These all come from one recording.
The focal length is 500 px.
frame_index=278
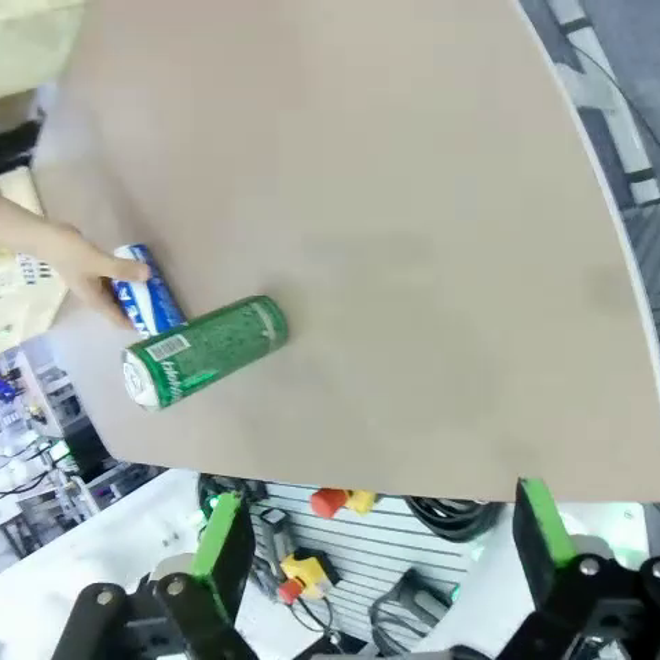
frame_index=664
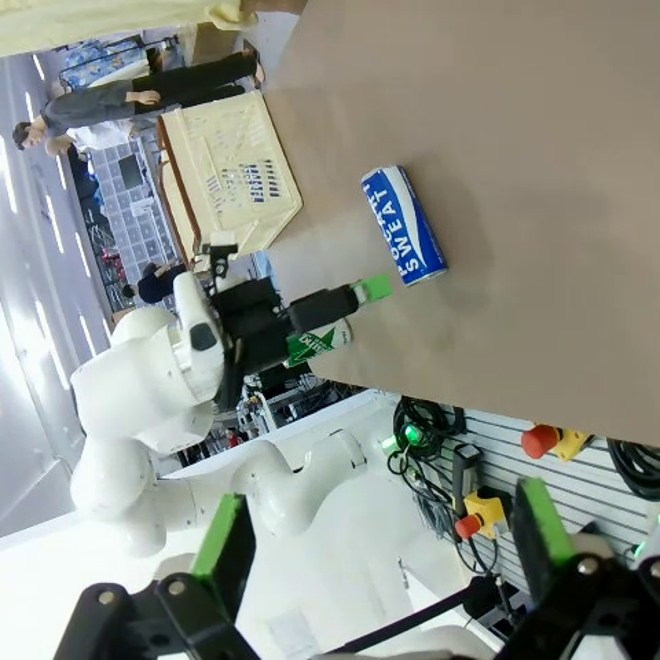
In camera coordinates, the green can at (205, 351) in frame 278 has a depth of thirty-four centimetres.
